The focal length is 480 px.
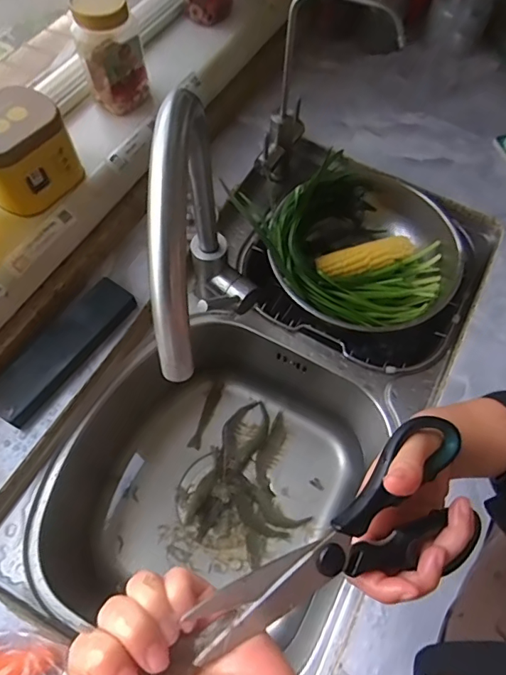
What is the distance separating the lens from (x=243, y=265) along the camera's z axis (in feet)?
2.441

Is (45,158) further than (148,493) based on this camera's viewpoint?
No

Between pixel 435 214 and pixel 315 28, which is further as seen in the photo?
pixel 315 28

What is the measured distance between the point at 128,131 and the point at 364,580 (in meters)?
0.637

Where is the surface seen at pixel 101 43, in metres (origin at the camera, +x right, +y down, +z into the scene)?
(-0.183, -0.361, 0.590)

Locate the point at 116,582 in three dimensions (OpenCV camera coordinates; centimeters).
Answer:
(-17.9, 32.6, 66.0)

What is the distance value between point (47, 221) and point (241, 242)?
0.271 m

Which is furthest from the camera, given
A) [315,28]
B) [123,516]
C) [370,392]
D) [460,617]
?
[315,28]

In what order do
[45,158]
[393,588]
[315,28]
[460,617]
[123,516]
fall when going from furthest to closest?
[315,28]
[123,516]
[45,158]
[460,617]
[393,588]

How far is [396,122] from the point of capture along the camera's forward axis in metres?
0.808

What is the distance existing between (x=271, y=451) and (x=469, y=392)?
1.032 ft

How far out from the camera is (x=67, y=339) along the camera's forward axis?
60.7cm

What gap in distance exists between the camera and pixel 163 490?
0.739m

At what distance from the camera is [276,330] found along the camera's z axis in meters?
0.673

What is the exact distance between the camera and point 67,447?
0.605 meters

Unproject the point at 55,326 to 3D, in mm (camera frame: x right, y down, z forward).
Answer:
(-244, -15, 614)

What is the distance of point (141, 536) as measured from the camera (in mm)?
705

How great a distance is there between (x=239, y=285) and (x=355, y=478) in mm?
340

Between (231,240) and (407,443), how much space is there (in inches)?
19.91

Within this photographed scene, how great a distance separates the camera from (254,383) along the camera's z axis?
2.566 feet

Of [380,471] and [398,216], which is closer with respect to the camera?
[380,471]

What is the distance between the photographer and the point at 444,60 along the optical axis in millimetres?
841

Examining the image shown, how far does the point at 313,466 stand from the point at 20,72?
76.4 centimetres
